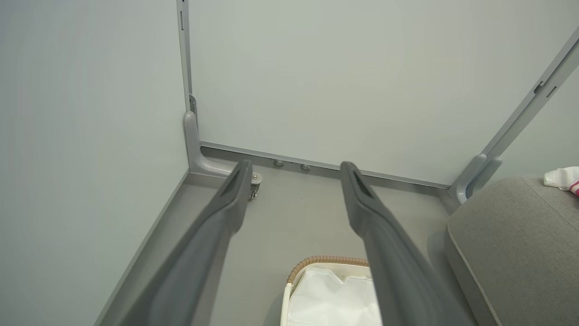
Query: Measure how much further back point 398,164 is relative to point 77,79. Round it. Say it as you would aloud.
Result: Fifty-four centimetres.
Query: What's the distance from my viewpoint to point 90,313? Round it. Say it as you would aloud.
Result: Thirty-one centimetres.
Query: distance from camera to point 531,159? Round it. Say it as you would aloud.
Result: Seventy-four centimetres.
